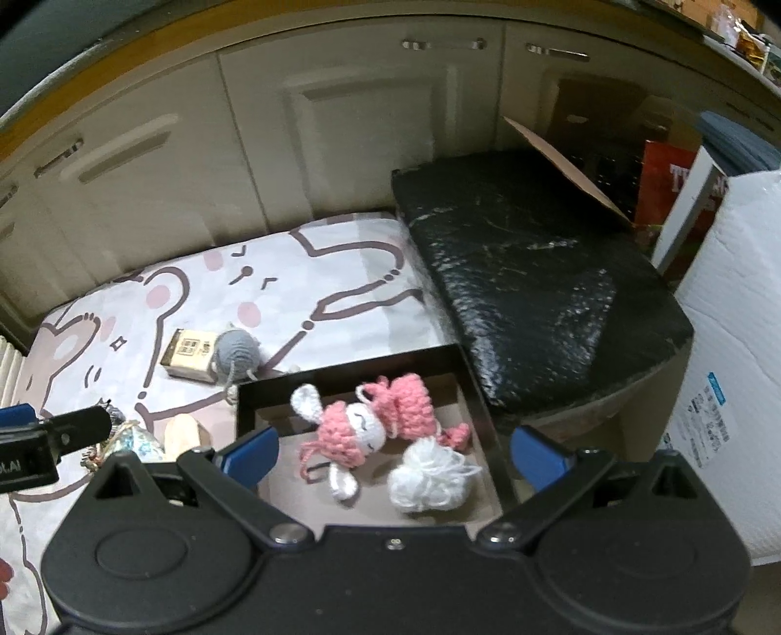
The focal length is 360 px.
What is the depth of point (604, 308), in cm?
29.3
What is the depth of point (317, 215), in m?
0.487
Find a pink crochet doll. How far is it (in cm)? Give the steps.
Position in the image: (400, 402)
Edges: (392, 437), (430, 399)
Span in the image = √((430 − 392)² + (437 − 399)²) = 54 px
True span ≈ 4.4 cm
Distance from the camera = focal length × true span ÷ span in the image = 360 × 4.4 ÷ 54 = 29.3 cm
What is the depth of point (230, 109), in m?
0.323
